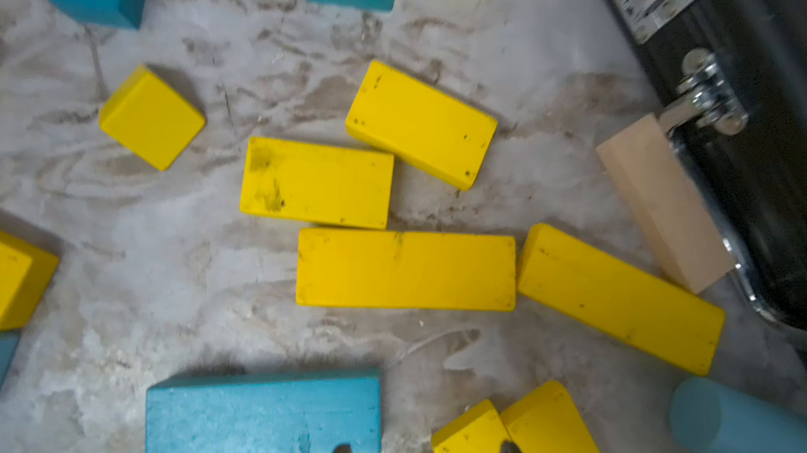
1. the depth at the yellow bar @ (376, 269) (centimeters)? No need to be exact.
About 17 centimeters.
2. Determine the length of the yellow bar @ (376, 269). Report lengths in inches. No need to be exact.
I'd say 4 inches.
